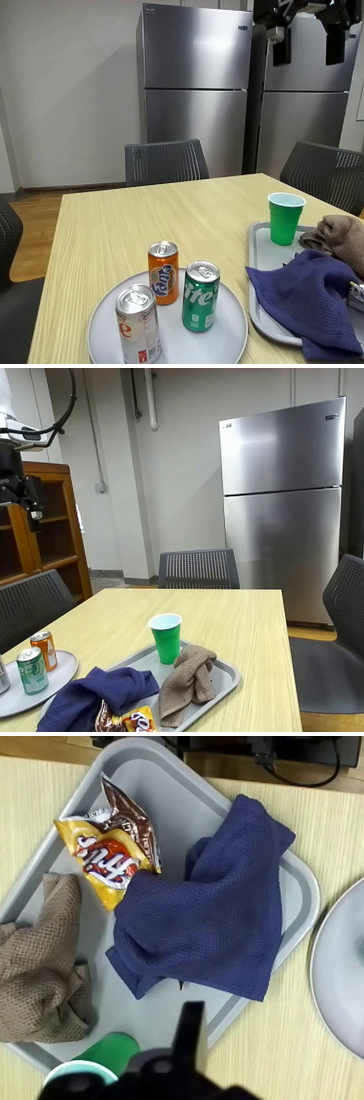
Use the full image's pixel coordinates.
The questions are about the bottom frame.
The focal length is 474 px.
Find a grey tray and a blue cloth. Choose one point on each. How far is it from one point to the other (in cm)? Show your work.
Grey tray: at (137, 769), depth ≈ 53.5 cm
Blue cloth: at (209, 918), depth ≈ 50.6 cm
Difference across the image ≈ 19.1 cm
Depth difference = 53.5 - 50.6 = 2.9 cm
Distance = √(difference across the image² + depth difference²) = √(19.1² + 2.9²) = 19.3 cm
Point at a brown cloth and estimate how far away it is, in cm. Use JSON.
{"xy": [33, 982], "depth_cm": 52.5}
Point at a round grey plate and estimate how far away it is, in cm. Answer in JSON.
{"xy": [344, 996], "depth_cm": 58.2}
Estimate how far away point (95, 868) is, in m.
0.540
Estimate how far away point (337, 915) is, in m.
0.556
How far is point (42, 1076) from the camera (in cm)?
63.3
